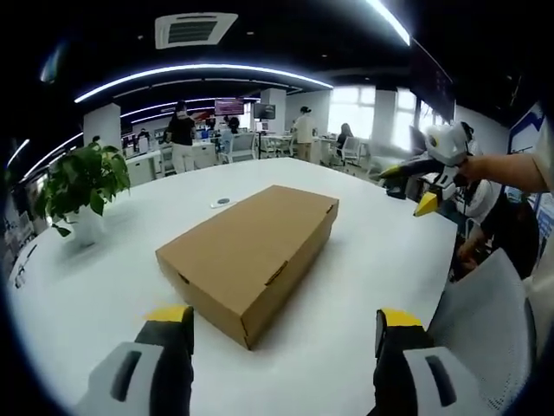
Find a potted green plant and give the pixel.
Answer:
[80,184]

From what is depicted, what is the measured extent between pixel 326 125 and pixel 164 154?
4475 millimetres

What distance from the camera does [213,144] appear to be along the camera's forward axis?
2.681m

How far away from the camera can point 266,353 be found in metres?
0.181

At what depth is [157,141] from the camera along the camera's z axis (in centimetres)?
378.7

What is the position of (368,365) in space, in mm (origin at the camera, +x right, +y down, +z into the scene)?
(102, 173, 159)

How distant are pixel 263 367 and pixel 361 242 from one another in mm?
326

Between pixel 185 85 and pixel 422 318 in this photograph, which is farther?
pixel 185 85

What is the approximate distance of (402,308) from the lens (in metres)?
0.230

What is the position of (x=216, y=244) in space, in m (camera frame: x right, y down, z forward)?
(-0.085, 0.024, 0.213)

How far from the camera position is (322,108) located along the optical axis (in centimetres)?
472.5

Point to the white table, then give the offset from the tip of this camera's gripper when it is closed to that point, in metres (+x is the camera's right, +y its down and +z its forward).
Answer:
[381,260], offset (0.200, 0.021, 0.210)

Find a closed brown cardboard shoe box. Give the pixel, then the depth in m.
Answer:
[251, 253], 0.203 m

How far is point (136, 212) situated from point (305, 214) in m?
0.592

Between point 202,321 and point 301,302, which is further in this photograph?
point 301,302

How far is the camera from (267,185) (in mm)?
695

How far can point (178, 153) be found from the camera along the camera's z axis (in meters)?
2.212

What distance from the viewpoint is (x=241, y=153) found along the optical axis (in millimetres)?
2638

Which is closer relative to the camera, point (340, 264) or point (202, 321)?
point (202, 321)

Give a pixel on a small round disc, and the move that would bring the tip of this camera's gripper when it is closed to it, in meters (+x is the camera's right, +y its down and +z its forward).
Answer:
[222,202], offset (-0.195, -0.124, 0.424)

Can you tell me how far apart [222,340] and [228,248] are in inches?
4.79
